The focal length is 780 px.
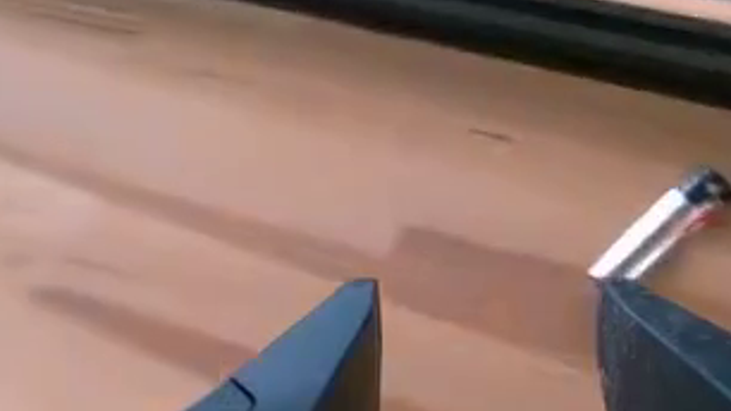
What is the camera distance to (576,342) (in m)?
0.228

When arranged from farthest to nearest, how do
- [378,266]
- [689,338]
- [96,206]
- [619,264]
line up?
1. [96,206]
2. [378,266]
3. [619,264]
4. [689,338]

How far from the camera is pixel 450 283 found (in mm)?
247

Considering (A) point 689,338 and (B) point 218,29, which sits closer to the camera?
(A) point 689,338

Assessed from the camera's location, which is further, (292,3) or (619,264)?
(292,3)

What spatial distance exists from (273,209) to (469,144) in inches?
2.85

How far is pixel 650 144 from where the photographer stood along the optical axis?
248 millimetres

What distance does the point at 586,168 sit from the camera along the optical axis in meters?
0.250

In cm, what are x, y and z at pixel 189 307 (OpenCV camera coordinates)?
(-5.9, 3.4, 26.9)

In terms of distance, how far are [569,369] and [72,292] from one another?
0.175 meters

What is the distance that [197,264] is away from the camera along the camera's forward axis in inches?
10.86

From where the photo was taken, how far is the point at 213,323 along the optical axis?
0.264m

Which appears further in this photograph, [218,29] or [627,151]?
[218,29]

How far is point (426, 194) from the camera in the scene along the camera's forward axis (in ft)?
0.862

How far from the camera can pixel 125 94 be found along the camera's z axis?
1.048 ft

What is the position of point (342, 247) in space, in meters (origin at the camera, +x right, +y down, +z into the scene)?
(-0.007, 0.014, 0.263)

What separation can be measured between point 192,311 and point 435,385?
0.088m

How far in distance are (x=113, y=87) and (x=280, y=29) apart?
7.3 cm

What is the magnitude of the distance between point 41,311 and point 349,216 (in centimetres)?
11.6

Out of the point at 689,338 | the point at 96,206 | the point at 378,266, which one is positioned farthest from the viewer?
the point at 96,206

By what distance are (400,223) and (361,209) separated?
1.5 cm

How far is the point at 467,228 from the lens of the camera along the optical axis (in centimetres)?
25.3

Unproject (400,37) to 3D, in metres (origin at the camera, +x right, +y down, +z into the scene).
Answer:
(0.014, -0.065, 0.294)
